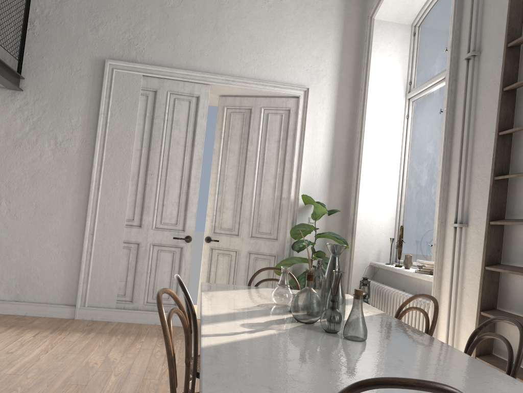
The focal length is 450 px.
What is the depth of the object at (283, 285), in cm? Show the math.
Opposite edges: (289, 267), (275, 303)
Physical size ≈ 22.3 cm
Apparent size = √((289 - 275)² + (303 - 267)²) = 39 px
Depth = focal length × physical size / apparent size = 450 × 22.3 / 39 = 257.3 cm
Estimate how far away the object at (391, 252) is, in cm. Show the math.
Opposite edges: (391, 237), (389, 265)
Physical size ≈ 30.1 cm
Apparent size = √((391 - 389)² + (265 - 237)²) = 28 px
Depth = focal length × physical size / apparent size = 450 × 30.1 / 28 = 483.8 cm
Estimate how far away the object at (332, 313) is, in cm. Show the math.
Opposite edges: (341, 272), (328, 332)
Physical size ≈ 27.9 cm
Apparent size = √((341 - 328)² + (332 - 272)²) = 61 px
Depth = focal length × physical size / apparent size = 450 × 27.9 / 61 = 205.8 cm
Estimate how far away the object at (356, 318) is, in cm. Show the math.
Opposite edges: (355, 289), (355, 341)
Physical size ≈ 22.4 cm
Apparent size = 341 - 289 = 52 px
Depth = focal length × physical size / apparent size = 450 × 22.4 / 52 = 193.8 cm
